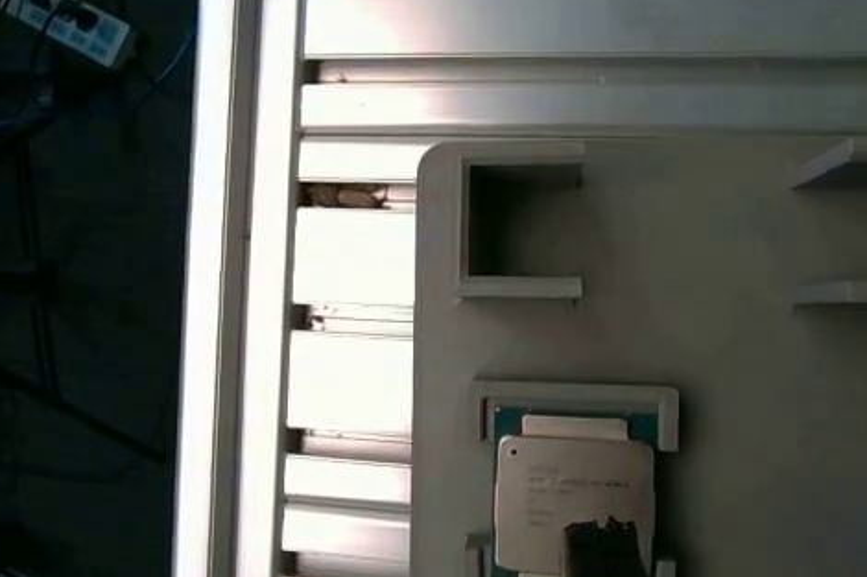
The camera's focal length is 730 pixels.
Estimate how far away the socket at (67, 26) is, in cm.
127.0
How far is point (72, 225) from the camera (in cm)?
124.8
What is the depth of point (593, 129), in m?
0.223
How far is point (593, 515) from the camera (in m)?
0.201
